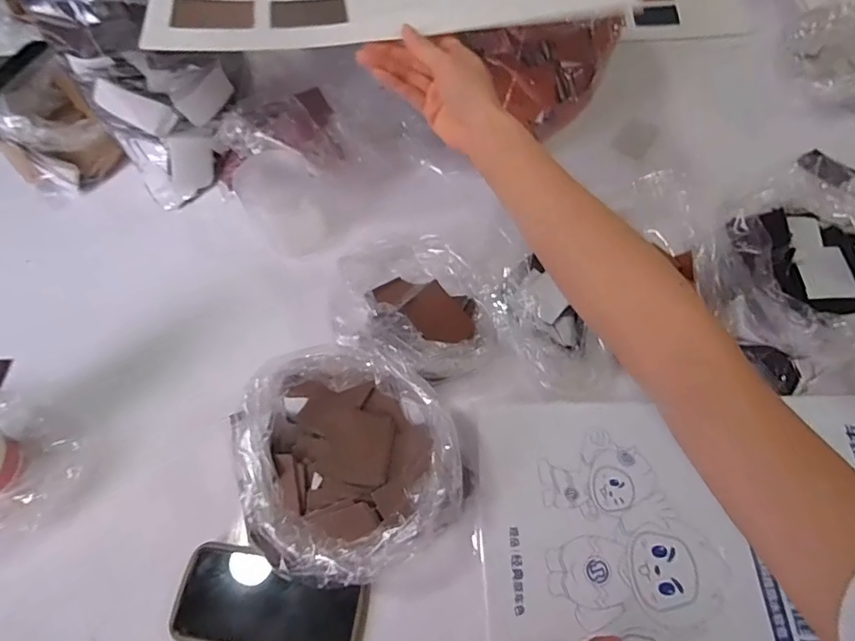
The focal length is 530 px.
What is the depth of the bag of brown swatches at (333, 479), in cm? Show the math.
Edge pixels: (347, 346), (347, 585)
Real span ~ 21.6 cm
Apparent span = 585 - 346 = 239 px
Distance from the camera = focal length * real span / apparent span = 530 * 21.6 / 239 = 47.9 cm
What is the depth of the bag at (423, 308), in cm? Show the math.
Edge pixels: (331, 321), (489, 321)
Real span ~ 17.1 cm
Apparent span = 489 - 331 = 158 px
Distance from the camera = focal length * real span / apparent span = 530 * 17.1 / 158 = 57.4 cm
